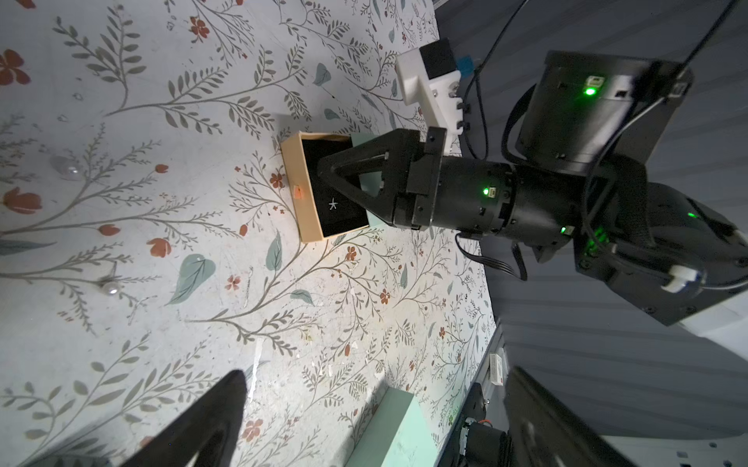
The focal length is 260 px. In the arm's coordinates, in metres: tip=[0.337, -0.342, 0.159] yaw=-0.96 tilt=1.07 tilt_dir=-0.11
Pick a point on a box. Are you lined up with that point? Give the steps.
Box: pixel (328, 216)
Going straight down, the gripper lands at: (218, 345)
Offset right in the image ≈ 0.068 m
Offset up in the image ≈ 0.097 m
Image right, in the arm's axes = (cos(yaw), sin(yaw)) = (cos(-0.96), sin(-0.96)) = (0.574, -0.819)
Image up, in the arm's axes = (-sin(yaw), cos(yaw)) = (0.819, 0.574)
Move = offset right × image right + offset up × image up = 0.068 × (0.574, -0.819) + 0.097 × (0.819, 0.574) = (0.118, 0.000) m
Target = tip + move = (0.337, -0.342) + (0.118, 0.000) = (0.455, -0.342) m
Distance to move = √(0.118² + 0.000²) = 0.118 m
Lined up (within 0.02 m)? 0.118 ≥ 0.02, so no
